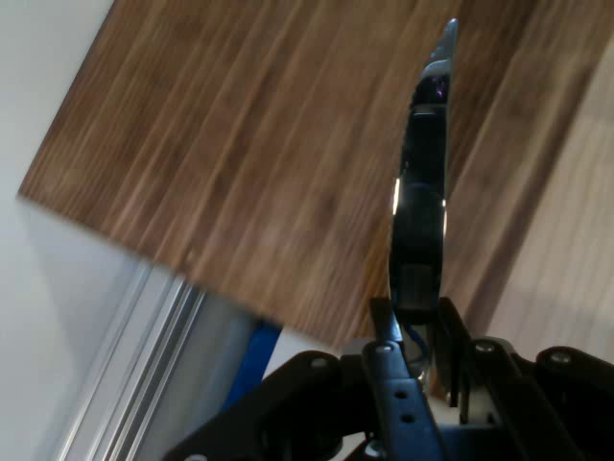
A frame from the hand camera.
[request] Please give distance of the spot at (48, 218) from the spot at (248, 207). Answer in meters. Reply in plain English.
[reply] The actual distance between the spot at (48, 218) and the spot at (248, 207) is close to 0.247 meters.
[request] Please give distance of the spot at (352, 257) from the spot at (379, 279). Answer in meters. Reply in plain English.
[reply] The actual distance between the spot at (352, 257) and the spot at (379, 279) is close to 0.024 meters.
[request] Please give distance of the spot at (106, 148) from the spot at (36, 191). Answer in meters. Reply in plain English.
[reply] The actual distance between the spot at (106, 148) and the spot at (36, 191) is close to 0.081 meters.
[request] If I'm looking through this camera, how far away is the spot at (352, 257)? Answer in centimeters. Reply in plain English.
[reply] In camera coordinates, the spot at (352, 257) has a depth of 38.8 centimeters.
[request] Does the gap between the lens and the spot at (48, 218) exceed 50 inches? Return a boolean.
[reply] False
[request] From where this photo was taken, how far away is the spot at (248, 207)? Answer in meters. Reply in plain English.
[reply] The camera is separated from the spot at (248, 207) by 0.428 meters.
